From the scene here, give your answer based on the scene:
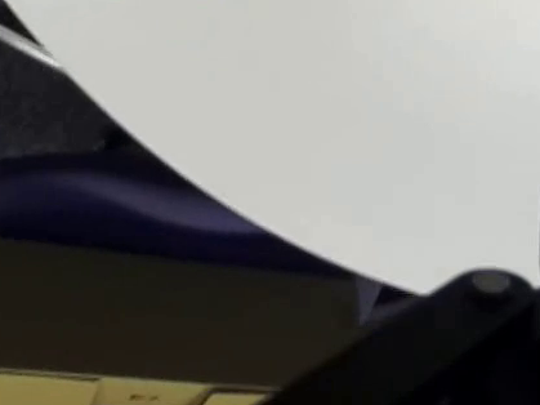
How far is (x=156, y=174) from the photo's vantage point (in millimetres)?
1051

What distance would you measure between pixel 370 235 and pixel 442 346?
1.884ft

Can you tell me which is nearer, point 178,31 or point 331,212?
point 178,31

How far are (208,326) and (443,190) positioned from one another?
456mm

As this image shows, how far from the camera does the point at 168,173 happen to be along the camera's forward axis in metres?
1.054

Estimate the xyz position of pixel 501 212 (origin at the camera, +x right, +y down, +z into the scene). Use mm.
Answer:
(175, 8, 650)

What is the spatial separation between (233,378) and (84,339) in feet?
0.521

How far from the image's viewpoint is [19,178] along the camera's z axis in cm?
103.3

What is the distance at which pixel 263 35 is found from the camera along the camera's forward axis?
514mm

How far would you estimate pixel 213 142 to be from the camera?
594mm

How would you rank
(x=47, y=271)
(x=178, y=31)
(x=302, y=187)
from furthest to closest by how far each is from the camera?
(x=47, y=271) → (x=302, y=187) → (x=178, y=31)

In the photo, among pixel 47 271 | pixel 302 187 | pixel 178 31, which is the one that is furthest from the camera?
pixel 47 271

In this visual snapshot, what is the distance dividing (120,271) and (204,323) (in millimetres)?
109

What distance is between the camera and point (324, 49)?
0.521 m

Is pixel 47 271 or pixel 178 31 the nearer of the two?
pixel 178 31

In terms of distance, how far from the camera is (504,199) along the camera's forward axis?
0.638 meters

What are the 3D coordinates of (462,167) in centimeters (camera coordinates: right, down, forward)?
(13.4, -2.4, 60.7)

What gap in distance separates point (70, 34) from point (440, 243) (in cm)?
32.2

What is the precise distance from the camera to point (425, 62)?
525 mm

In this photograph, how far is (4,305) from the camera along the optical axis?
987mm

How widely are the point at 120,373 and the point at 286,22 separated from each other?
0.565 meters

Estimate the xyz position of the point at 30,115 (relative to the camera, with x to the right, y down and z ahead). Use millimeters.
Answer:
(-423, -163, 1706)
